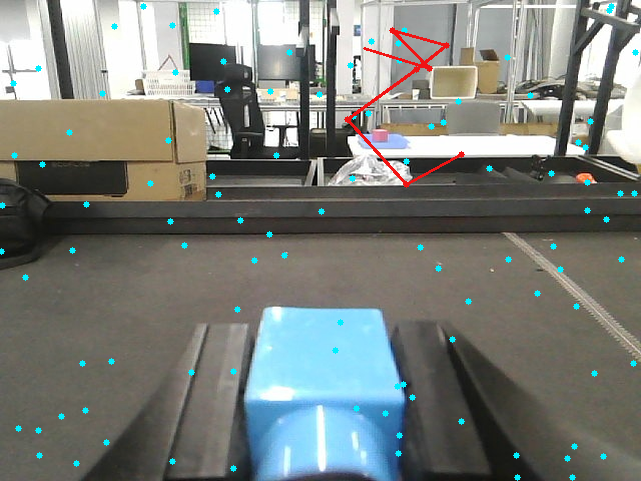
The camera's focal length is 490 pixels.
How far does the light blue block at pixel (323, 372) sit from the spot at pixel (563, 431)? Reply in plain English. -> Straight-line distance, the spot at pixel (563, 431) to the light blue block at pixel (323, 372): 3.8 cm.
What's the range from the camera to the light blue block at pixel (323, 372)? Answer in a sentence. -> The image puts the light blue block at pixel (323, 372) at a depth of 8.7 cm.
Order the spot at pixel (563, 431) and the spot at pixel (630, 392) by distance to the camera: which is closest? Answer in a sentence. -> From the camera's viewpoint, the closer of the spot at pixel (563, 431) and the spot at pixel (630, 392) is the spot at pixel (563, 431).
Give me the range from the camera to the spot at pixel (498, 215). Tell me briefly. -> The spot at pixel (498, 215) sits 105.4 cm from the camera.
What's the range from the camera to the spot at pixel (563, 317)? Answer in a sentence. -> Seen from the camera, the spot at pixel (563, 317) lies at a depth of 73.2 cm.
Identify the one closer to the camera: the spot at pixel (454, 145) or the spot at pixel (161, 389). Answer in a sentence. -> Depth-wise, of the spot at pixel (454, 145) and the spot at pixel (161, 389), the nearer is the spot at pixel (161, 389).
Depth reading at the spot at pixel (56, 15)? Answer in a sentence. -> The spot at pixel (56, 15) appears at a camera distance of 191.9 cm.
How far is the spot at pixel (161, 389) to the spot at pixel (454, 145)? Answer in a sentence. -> The distance from the spot at pixel (161, 389) to the spot at pixel (454, 145) is 235.9 cm.
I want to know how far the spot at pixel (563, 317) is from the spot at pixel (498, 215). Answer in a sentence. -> A straight line from the spot at pixel (563, 317) to the spot at pixel (498, 215) would be 35.8 cm long.
